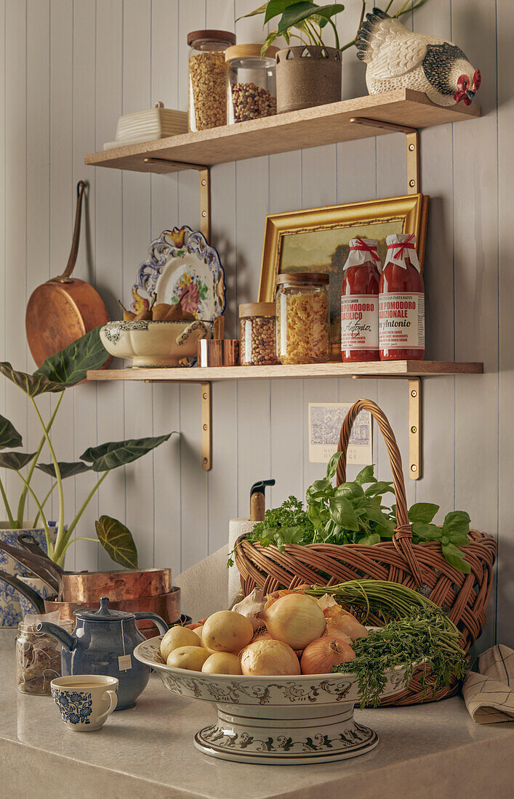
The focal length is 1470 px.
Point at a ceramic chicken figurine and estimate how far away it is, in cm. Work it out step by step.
Location: (414, 62)
Opposite edges: (358, 35), (477, 89)
Size in pixels = √((477 − 358)² + (89 − 35)²) = 131 px
Physical size ≈ 21.8 cm
Distance from the camera = focal length × physical size / size in pixels = 1470 × 21.8 / 131 = 244.6 cm
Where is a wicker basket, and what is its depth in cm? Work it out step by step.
Location: (382, 562)
Opposite edges: (243, 536), (485, 603)
Size in pixels = √((485 − 243)² + (603 − 536)²) = 251 px
Physical size ≈ 39.6 cm
Distance from the camera = focal length × physical size / size in pixels = 1470 × 39.6 / 251 = 231.9 cm
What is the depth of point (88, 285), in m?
3.180
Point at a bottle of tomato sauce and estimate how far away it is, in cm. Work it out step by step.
Location: (400, 302)
Opposite edges: (400, 359), (402, 233)
Size in pixels = √((402 − 400)² + (359 − 233)²) = 126 px
Physical size ≈ 21.0 cm
Distance from the camera = focal length × physical size / size in pixels = 1470 × 21.0 / 126 = 245.0 cm
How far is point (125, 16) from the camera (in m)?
3.152
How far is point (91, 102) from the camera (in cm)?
323.8
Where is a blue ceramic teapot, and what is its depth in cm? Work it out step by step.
Location: (106, 648)
Opposite edges: (42, 622), (150, 675)
Size in pixels = √((150 − 42)² + (675 − 622)²) = 120 px
Physical size ≈ 18.9 cm
Distance from the camera = focal length × physical size / size in pixels = 1470 × 18.9 / 120 = 231.5 cm
